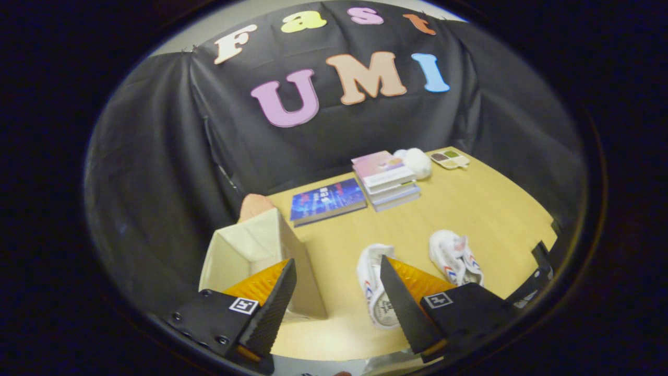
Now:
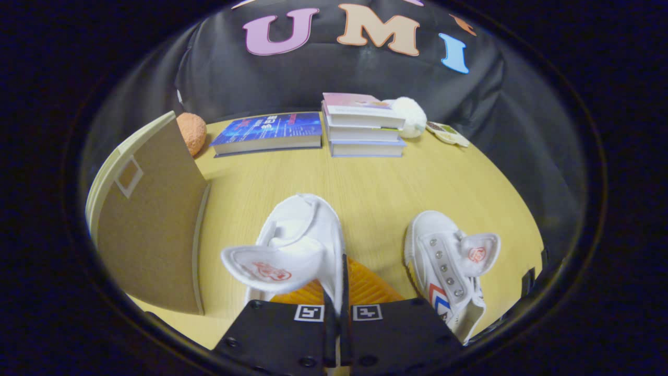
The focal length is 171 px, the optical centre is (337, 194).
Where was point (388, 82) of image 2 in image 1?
[392, 127]
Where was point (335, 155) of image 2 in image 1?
[378, 210]
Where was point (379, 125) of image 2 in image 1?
[400, 183]
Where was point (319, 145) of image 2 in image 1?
[365, 205]
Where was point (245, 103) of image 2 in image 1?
[287, 173]
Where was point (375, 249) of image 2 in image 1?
[417, 260]
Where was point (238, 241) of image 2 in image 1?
[343, 273]
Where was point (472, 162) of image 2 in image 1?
[474, 178]
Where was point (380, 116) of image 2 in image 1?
[399, 178]
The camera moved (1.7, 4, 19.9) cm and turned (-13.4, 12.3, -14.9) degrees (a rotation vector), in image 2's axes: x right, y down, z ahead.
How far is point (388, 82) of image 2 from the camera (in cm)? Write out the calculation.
Same point in image 1: (392, 127)
Lens distortion: too large to triangulate
Depth ≈ 54.3 cm
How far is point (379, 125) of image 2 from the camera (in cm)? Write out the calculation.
Same point in image 1: (400, 183)
Lens distortion: too large to triangulate
Depth ≈ 31.2 cm
